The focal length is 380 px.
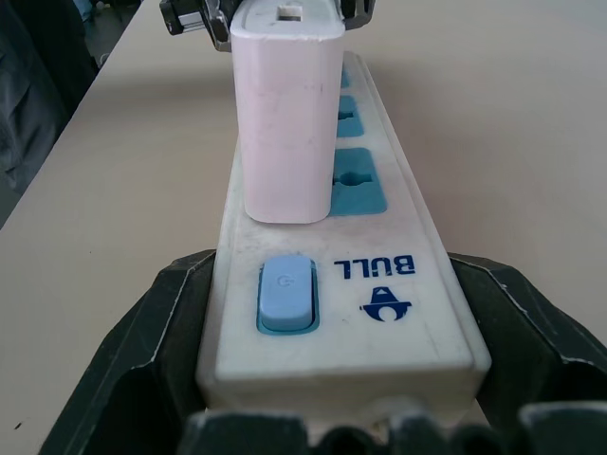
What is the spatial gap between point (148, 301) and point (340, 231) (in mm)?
46

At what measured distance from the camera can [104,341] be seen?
6.2 cm

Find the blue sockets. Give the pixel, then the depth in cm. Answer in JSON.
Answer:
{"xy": [359, 181], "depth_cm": 10.8}

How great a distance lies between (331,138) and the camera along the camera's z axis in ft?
0.28

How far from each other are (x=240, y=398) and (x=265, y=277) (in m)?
0.02

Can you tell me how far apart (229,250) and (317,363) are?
0.04 m

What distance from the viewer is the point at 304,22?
0.08 metres

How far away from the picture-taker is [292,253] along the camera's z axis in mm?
87

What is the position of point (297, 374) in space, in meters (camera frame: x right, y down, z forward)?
(0.000, 0.027, 0.067)

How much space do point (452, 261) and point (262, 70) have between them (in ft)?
0.20

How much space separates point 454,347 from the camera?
0.07 m

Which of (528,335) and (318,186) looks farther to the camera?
(318,186)

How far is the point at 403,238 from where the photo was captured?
8.8 centimetres

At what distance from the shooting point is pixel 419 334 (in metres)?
0.07

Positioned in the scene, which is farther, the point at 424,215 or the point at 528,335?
the point at 424,215

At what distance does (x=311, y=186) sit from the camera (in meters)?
0.09

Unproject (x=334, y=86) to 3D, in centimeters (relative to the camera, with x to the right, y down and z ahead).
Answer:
(0.7, -2.9, 7.8)

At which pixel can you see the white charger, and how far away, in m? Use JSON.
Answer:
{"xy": [285, 114], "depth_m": 0.078}
